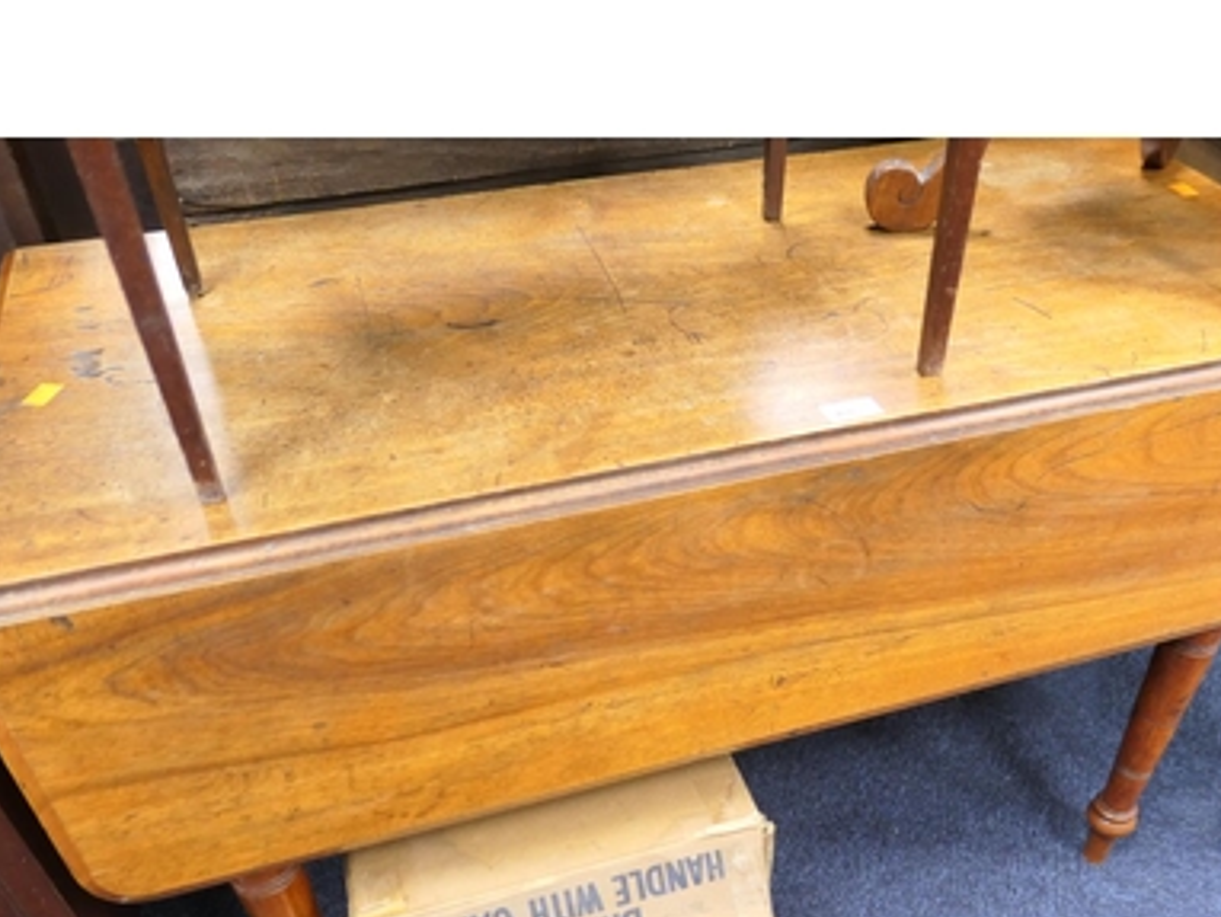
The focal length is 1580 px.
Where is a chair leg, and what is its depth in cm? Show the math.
Location: (145, 301)
Opposite edges: (87, 138), (215, 500)
Apparent span = √((215 − 87)² + (500 − 138)²) = 384 px
Real span ≈ 21.5 cm
Distance = focal length × real span / apparent span = 1580 × 21.5 / 384 = 88.5 cm
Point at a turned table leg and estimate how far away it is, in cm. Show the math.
Location: (1149, 736)
Opposite edges: (1091, 861), (1213, 627)
Apparent span = √((1213 − 1091)² + (861 − 627)²) = 264 px
Real span ≈ 24.2 cm
Distance = focal length × real span / apparent span = 1580 × 24.2 / 264 = 144.8 cm
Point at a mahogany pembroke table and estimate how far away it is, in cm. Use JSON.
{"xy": [628, 500], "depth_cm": 99.9}
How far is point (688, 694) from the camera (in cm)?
111.1
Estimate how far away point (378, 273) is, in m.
1.177
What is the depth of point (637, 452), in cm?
101.7
